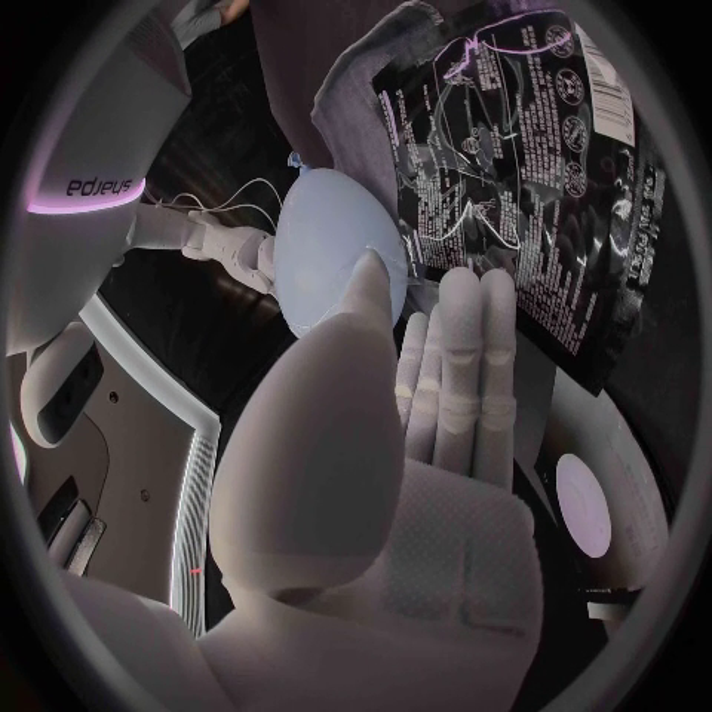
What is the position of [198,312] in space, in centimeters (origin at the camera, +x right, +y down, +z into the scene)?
(-109.1, -24.1, 110.5)

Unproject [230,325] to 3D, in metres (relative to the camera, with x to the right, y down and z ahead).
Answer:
(-0.897, -0.174, 1.245)

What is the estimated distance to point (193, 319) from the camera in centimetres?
111.1

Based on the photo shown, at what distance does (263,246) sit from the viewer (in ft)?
1.266

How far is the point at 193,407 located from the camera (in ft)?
4.067

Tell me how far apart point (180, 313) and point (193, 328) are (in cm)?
13.0

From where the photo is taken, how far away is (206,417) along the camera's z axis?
1.325 m

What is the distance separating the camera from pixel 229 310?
119.9cm

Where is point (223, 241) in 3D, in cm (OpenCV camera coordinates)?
(-34.6, -23.7, 41.7)

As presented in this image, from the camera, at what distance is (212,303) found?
3.691ft

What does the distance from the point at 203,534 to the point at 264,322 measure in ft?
4.010

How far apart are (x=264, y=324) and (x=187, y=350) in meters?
0.636

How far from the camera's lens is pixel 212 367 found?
1305 millimetres

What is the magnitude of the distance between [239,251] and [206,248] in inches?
5.59

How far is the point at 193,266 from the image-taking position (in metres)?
0.962

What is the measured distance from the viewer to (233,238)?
41.1 cm
